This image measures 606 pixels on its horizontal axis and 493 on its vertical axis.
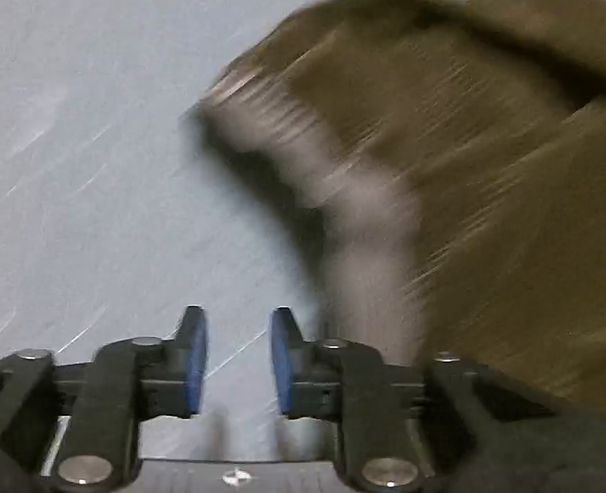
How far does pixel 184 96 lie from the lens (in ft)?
1.231

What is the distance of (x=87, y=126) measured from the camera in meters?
0.351

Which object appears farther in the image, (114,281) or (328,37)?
(328,37)

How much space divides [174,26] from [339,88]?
20.5 centimetres

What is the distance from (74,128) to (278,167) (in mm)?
156

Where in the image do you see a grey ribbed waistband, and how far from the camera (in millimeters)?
(370, 217), 252 millimeters

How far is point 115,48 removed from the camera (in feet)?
1.327

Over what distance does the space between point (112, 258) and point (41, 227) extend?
2.22 inches

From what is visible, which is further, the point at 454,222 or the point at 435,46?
the point at 435,46

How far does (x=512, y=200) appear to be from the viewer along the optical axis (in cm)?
27.5

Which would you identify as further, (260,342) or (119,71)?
(119,71)

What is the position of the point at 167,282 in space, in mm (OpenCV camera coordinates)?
(-77, 21, 290)

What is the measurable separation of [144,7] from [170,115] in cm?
16.2

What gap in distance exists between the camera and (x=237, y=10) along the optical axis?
44.6 centimetres

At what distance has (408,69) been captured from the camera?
35.2cm

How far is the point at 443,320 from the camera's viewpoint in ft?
0.800

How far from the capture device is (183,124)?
1.177 ft

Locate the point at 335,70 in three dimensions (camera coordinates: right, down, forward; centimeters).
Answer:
(2.2, -11.2, 32.0)
